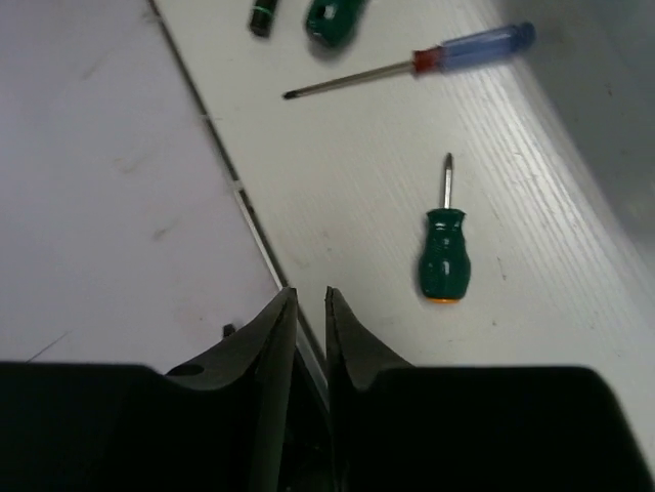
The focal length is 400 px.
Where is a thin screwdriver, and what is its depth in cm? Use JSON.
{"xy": [492, 45], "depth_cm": 25.1}
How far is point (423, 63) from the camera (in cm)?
26.4
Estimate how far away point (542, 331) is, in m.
0.262
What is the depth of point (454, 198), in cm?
27.3
